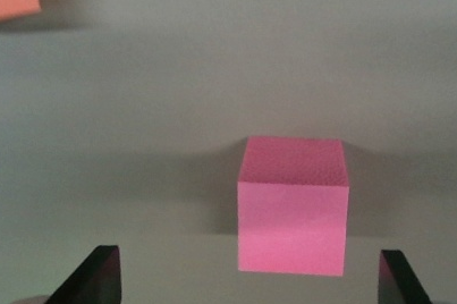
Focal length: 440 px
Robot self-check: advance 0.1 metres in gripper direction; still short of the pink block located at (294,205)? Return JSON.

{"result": false}

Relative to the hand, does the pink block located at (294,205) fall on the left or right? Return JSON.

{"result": "right"}

